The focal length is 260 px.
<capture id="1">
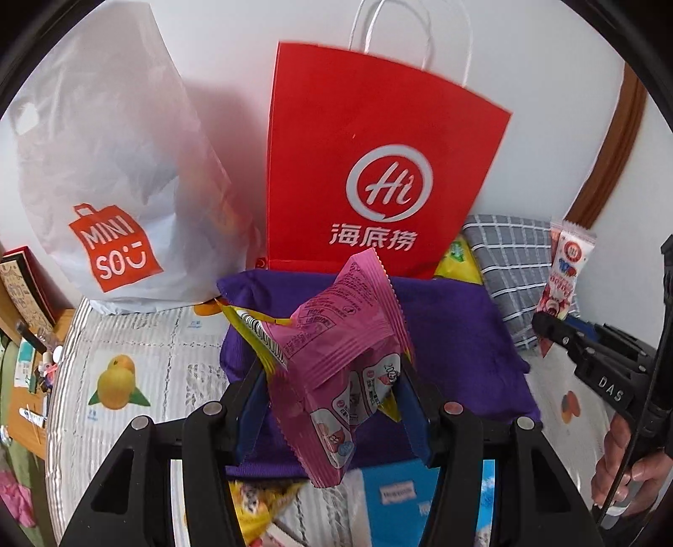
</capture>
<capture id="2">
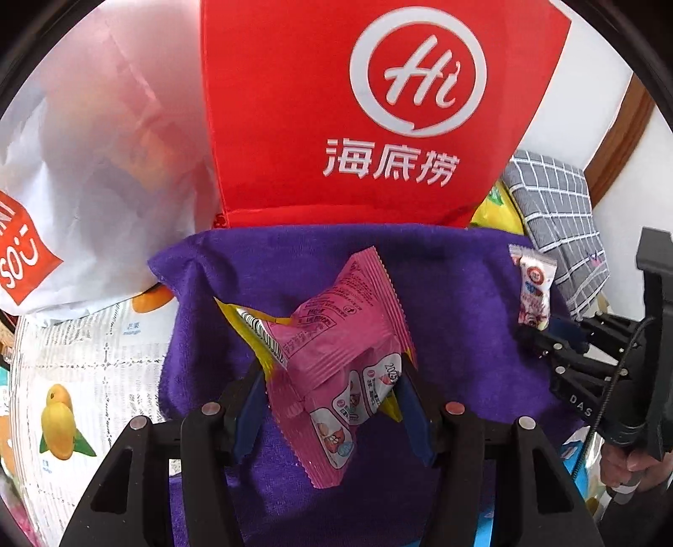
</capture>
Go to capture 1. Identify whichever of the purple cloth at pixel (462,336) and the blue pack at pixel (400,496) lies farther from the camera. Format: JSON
{"value": "purple cloth"}

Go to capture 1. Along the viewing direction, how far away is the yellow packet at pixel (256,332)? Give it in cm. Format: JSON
{"value_cm": 10.5}

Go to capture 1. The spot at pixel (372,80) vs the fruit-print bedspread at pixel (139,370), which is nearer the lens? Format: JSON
{"value": "spot at pixel (372,80)"}

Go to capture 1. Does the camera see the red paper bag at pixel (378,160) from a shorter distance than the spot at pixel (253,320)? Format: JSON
{"value": false}

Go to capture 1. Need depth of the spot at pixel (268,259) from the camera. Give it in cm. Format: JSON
{"value_cm": 28.1}

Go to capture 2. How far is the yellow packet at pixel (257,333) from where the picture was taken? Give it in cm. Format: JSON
{"value_cm": 10.8}

